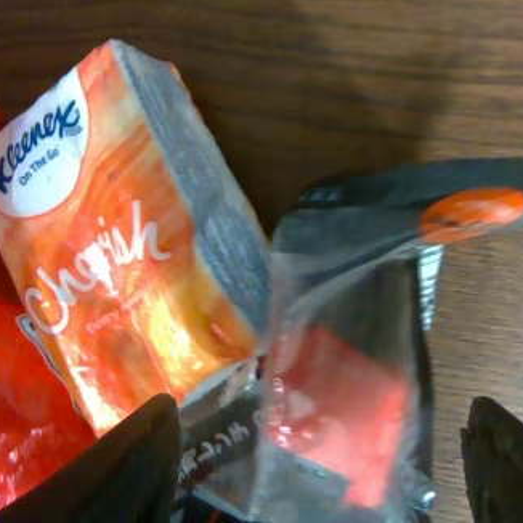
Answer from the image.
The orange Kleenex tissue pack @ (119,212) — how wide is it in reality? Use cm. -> Roughly 5.3 centimeters.
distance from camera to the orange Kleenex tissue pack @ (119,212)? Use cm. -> Roughly 10.5 centimeters.
